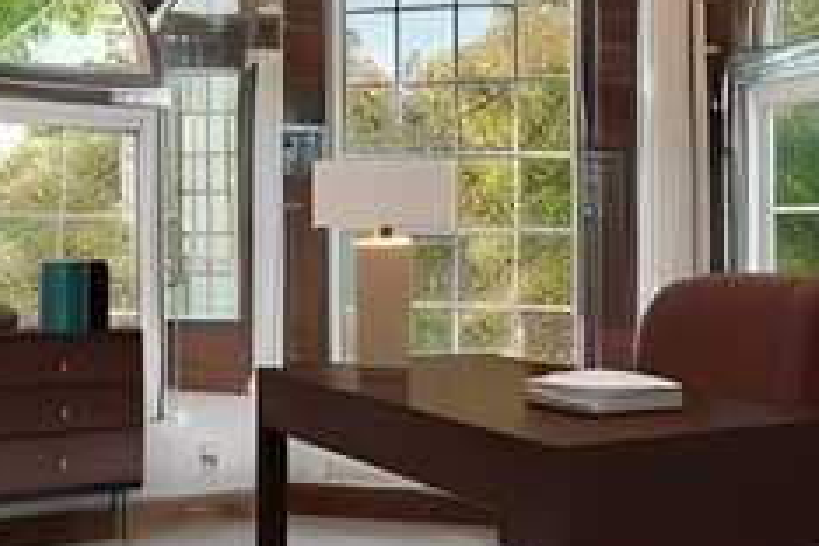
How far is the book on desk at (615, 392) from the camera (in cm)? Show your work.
Opposite edges: (526, 392), (685, 392)
Actual size ≈ 31.2 cm
Size in the image = 685 − 526 = 159 px
Focal length ≈ 1170 px
Depth = focal length × actual size / size in the image = 1170 × 31.2 / 159 = 229.6 cm
